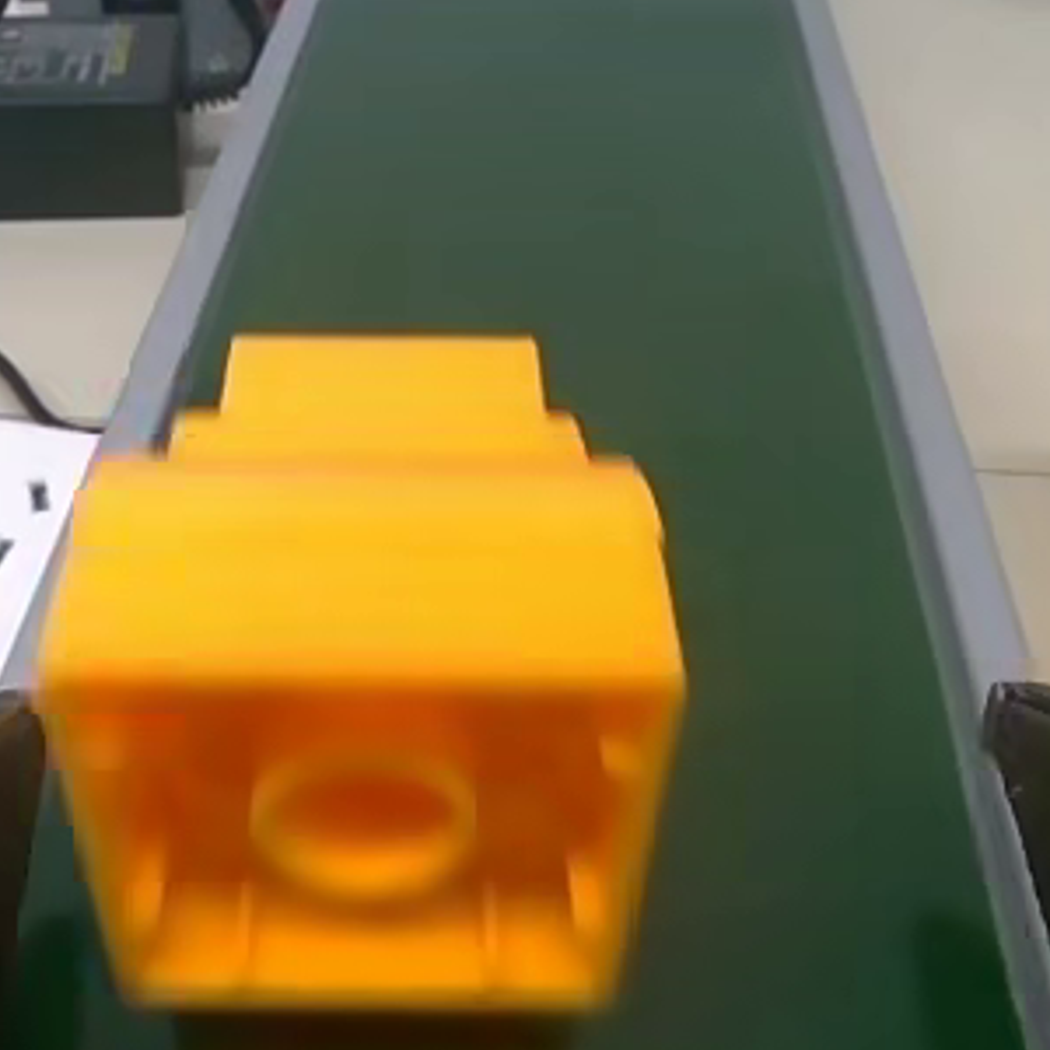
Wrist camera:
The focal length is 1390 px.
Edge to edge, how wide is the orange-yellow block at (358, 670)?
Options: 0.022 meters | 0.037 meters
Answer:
0.037 meters
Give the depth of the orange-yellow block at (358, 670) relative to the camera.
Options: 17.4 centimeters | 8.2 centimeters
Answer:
8.2 centimeters
